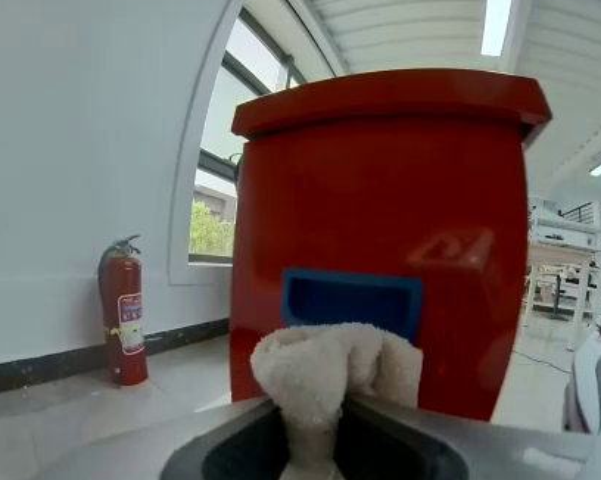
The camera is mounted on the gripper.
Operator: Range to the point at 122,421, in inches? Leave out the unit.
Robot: 13.9
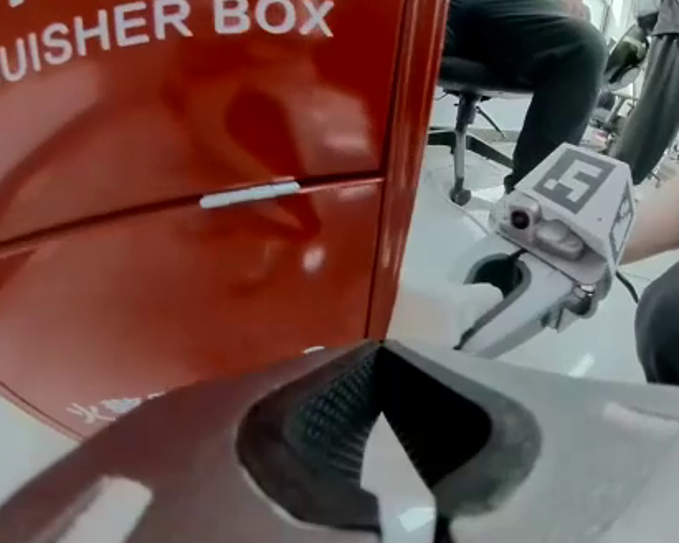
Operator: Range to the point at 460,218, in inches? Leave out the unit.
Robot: 25.4
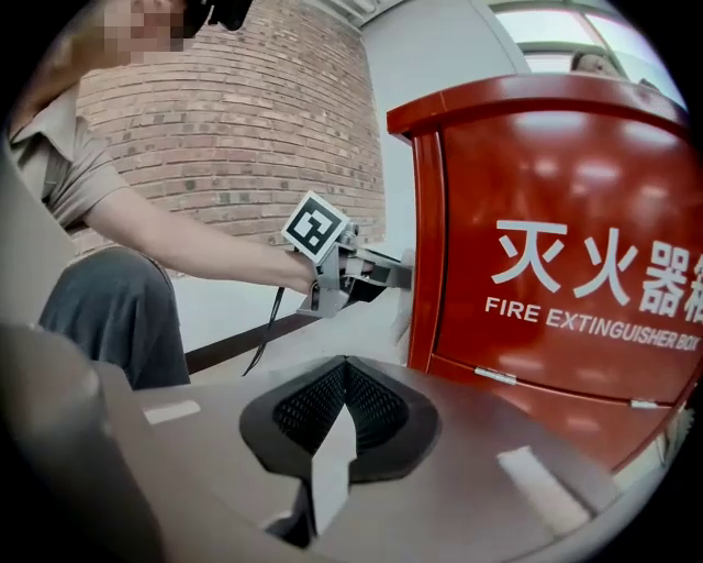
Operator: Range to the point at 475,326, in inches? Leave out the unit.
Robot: 4.4
